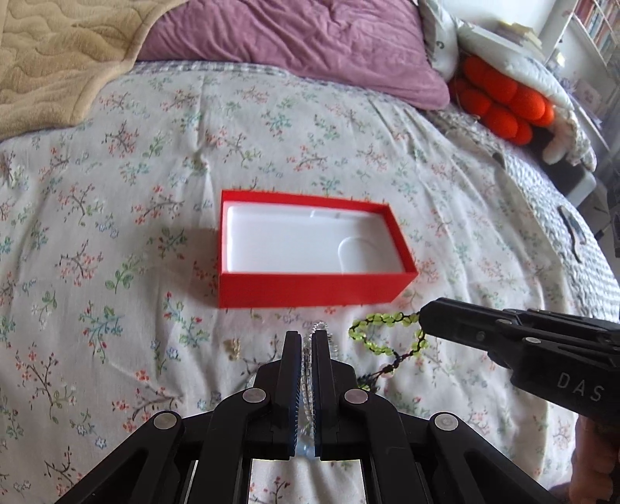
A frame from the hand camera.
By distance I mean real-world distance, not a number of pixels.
distance from the spot at pixel 489,282 to the spot at pixel 197,328 - 386 mm.
closer to viewer the spot at pixel 489,282 vs the spot at pixel 282,339 - The spot at pixel 282,339.
distance camera to the spot at pixel 197,328 - 226 mm.
shallower of the spot at pixel 87,182 and the spot at pixel 217,52 - The spot at pixel 87,182.
range the spot at pixel 217,52 to the spot at pixel 282,339 - 586 mm.
